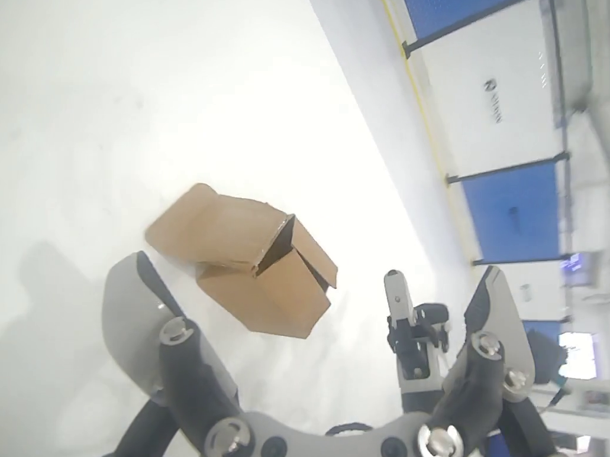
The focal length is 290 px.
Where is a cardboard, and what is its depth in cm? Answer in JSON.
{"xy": [265, 271], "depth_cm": 21.7}
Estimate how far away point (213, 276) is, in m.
0.234
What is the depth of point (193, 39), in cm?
26.1
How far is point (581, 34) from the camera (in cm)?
396.7
